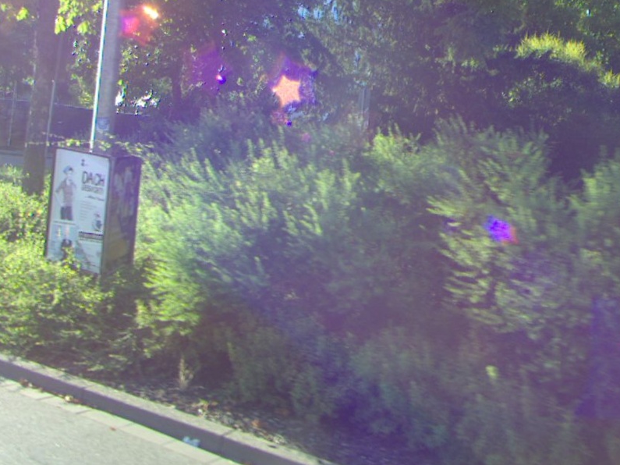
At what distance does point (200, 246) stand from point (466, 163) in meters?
2.48

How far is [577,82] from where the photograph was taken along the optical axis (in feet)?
84.1

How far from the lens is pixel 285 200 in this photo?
16.2 ft

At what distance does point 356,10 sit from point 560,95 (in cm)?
844

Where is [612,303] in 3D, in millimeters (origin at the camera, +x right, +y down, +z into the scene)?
(1469, 335, 3675)

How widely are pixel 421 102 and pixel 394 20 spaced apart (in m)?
3.48

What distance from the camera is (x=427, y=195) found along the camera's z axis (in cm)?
579

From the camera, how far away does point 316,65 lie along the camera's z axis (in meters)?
22.5

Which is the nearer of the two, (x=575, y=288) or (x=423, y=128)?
(x=575, y=288)

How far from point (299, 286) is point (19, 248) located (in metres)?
3.23

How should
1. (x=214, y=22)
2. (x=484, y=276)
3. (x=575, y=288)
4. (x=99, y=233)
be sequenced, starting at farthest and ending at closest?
(x=214, y=22)
(x=99, y=233)
(x=484, y=276)
(x=575, y=288)

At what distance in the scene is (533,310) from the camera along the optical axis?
363 cm

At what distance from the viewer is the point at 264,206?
4836mm

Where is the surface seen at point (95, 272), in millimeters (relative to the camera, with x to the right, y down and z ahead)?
(-1600, 284, 5940)

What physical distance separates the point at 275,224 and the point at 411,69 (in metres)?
19.9

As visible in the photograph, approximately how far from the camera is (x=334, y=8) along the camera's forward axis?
24585 millimetres

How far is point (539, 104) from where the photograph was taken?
92.6 ft

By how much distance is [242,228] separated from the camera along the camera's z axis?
475 cm

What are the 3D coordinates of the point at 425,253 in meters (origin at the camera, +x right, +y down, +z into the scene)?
(0.90, 0.16, 5.94)

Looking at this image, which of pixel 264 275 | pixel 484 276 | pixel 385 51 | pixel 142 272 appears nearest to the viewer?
pixel 484 276

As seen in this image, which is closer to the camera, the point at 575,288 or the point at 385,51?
the point at 575,288

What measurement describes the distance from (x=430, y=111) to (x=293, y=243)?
17.5m

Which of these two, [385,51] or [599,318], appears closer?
[599,318]
